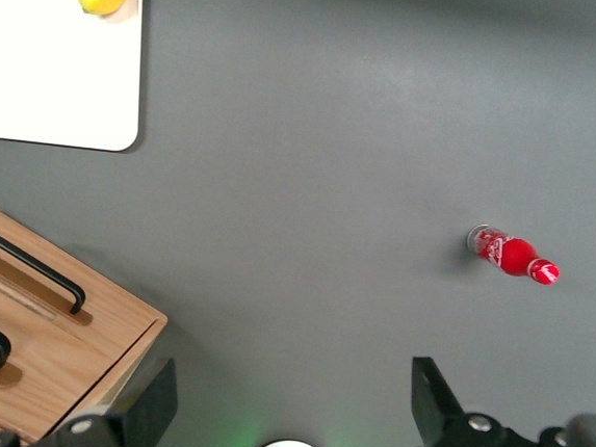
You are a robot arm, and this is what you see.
<question>What's the camera depth reading for the point at 532,424? (Unit: metres) Round it. Number only.</question>
<answer>0.69</answer>
<question>Tell me the distance from the viewpoint to the point at 26,203. (Unit: metres) Round it. Number only.</question>
<answer>0.63</answer>
<question>What depth would a depth sensor at the camera report for the point at 367,386? (Unit: metres) Round it. Number only.</question>
<answer>0.68</answer>
<question>Guess how far the point at 17,32 is from the lens. (Unit: metres) Round it. Number only.</question>
<answer>0.59</answer>
<question>What's the z-distance of the point at 248,318 from the camera? (Unit: metres) Round it. Number only.</question>
<answer>0.66</answer>
